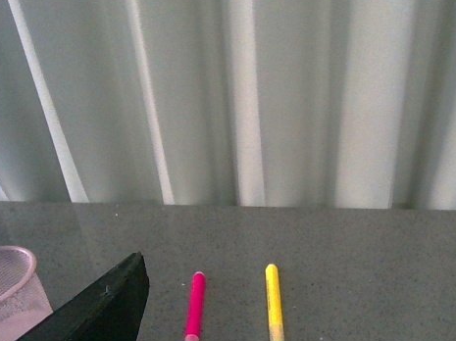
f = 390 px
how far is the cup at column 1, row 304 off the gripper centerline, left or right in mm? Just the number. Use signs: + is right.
-239
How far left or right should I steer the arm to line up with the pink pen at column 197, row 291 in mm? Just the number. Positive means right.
-96
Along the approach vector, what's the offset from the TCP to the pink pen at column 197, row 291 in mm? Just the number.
264
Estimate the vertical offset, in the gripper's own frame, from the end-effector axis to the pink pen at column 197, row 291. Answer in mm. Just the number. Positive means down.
285
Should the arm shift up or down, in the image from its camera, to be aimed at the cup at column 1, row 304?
down
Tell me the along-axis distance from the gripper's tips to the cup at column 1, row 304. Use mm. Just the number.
158
